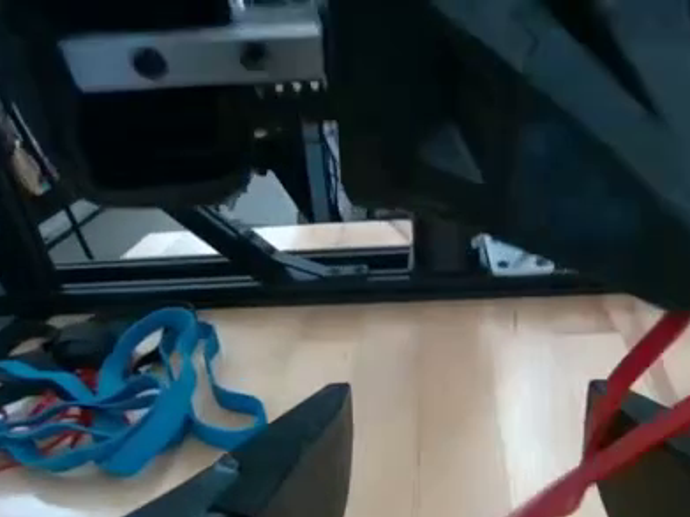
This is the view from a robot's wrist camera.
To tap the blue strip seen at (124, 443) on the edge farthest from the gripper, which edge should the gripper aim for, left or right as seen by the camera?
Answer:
left
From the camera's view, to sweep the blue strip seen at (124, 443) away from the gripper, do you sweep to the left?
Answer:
yes
